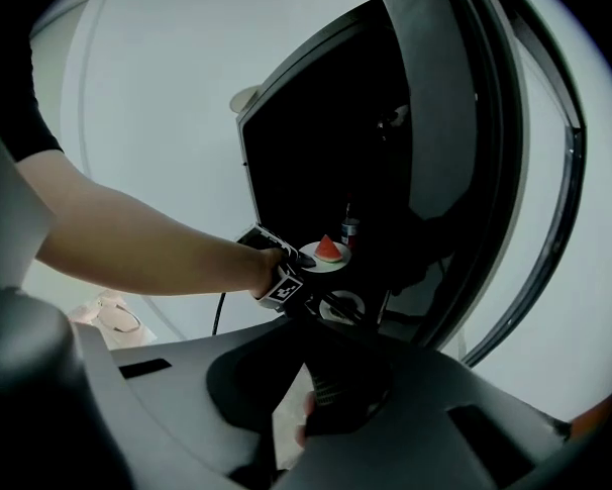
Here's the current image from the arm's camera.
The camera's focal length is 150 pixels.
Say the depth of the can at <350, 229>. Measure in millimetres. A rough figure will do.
Roughly 472 mm
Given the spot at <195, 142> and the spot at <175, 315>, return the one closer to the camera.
The spot at <195, 142>
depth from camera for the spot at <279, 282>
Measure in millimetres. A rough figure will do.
Roughly 228 mm
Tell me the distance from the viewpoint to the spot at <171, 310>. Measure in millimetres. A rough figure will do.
Roughly 534 mm
